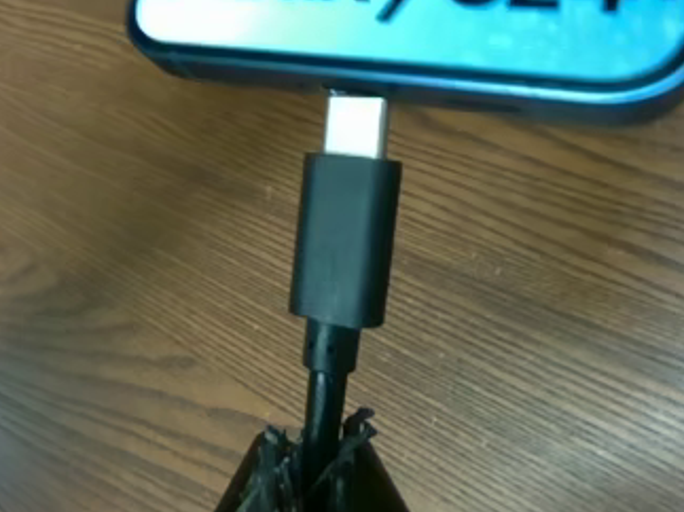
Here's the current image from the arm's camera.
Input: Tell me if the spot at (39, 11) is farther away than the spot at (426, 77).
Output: yes
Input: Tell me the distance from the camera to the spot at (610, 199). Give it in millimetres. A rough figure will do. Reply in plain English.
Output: 281 millimeters from the camera.
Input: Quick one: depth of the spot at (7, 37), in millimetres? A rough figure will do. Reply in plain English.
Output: It's about 504 millimeters away.
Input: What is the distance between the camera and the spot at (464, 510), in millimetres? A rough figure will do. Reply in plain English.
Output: The spot at (464, 510) sits about 273 millimeters away.
